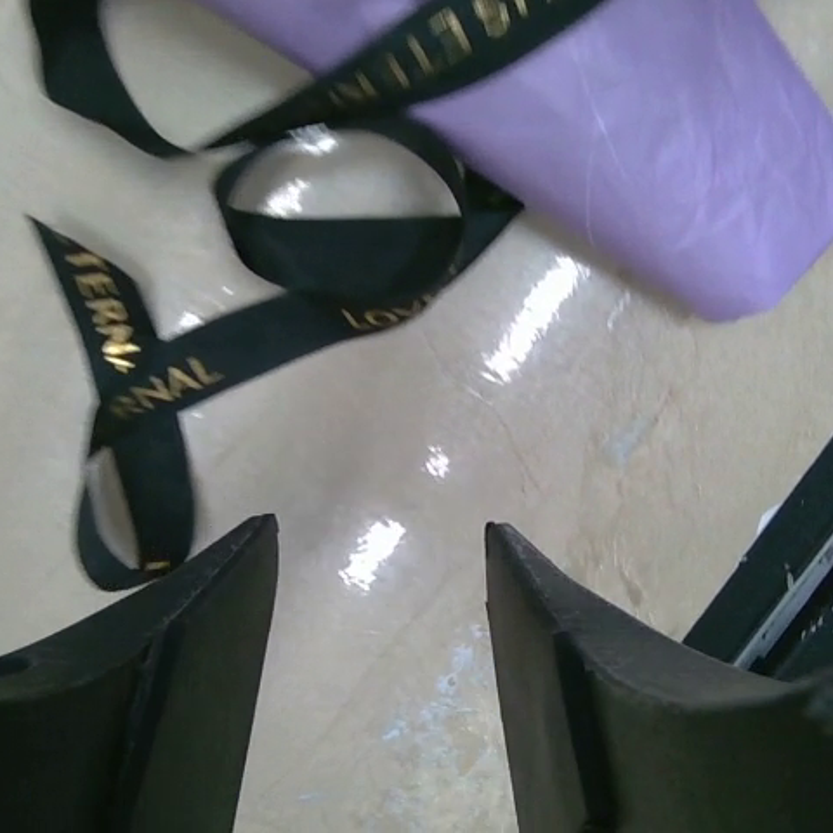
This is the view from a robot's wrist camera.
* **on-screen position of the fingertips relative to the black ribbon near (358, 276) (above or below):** Below.
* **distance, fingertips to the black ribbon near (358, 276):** 10 centimetres.
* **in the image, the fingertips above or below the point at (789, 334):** Below.
